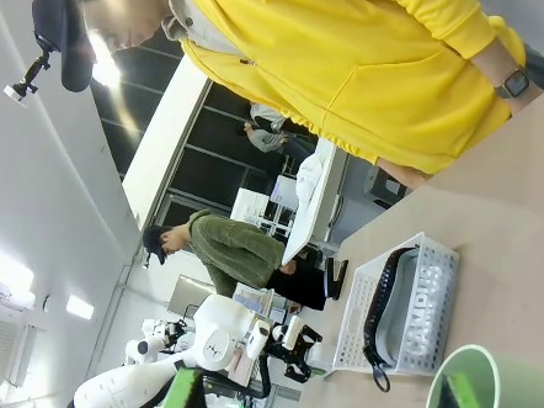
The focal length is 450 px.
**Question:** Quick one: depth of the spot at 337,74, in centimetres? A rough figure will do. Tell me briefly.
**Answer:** Relative to the camera, the spot at 337,74 sits at a depth of 71 centimetres.

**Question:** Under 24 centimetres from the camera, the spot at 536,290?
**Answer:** nope

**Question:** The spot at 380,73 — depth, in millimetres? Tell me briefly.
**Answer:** From where the picture was taken, the spot at 380,73 is about 694 millimetres away.

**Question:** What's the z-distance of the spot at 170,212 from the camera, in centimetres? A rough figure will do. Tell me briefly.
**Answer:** Along the camera's viewing axis, the spot at 170,212 is 553 centimetres out.

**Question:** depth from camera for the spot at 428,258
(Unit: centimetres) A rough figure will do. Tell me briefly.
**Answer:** The distance from the camera to the spot at 428,258 is 61 centimetres.

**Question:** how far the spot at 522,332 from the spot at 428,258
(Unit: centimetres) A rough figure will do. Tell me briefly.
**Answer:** The 3D distance between the spot at 522,332 and the spot at 428,258 comes to 17 centimetres.

